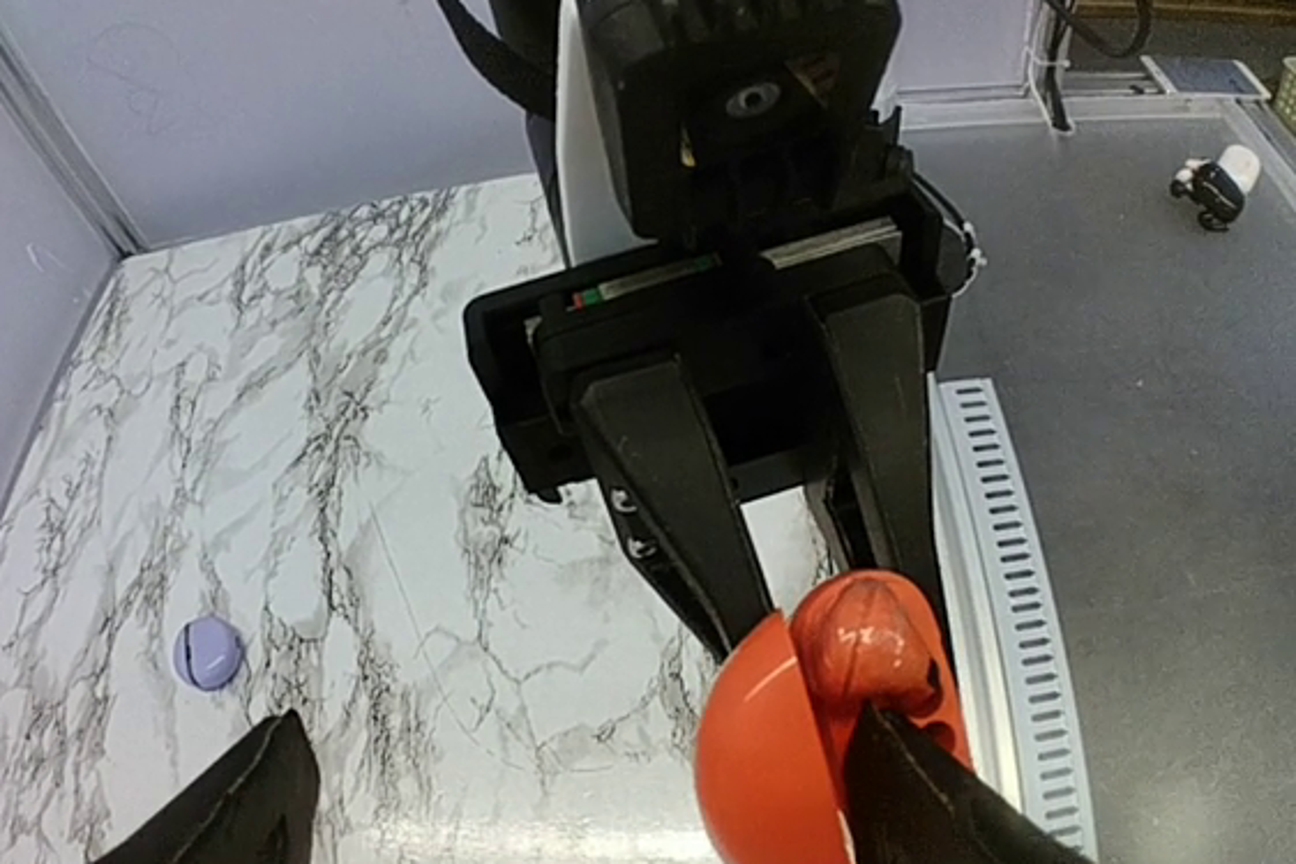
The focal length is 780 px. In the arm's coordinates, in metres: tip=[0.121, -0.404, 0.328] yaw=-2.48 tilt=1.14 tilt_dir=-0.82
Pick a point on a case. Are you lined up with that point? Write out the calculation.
Case: at (780, 768)
Where the gripper would land, going straight down: (711, 861)
Offset right in the picture ≈ 0.026 m
Offset up in the picture ≈ -0.004 m
Picture right, in the arm's axes = (cos(yaw), sin(yaw)) = (cos(-2.48), sin(-2.48)) = (-0.789, -0.614)
Picture up, in the arm's axes = (-sin(yaw), cos(yaw)) = (0.614, -0.789)
Move = offset right × picture right + offset up × picture up = 0.026 × (-0.789, -0.614) + (-0.004) × (0.614, -0.789) = (-0.023, -0.013) m
New position = tip + move = (0.121, -0.404) + (-0.023, -0.013) = (0.098, -0.417) m
Distance to move = √((-0.023)² + (-0.013)²) = 0.026 m
Lined up (within 0.02 m)? 0.026 ≥ 0.02, so no
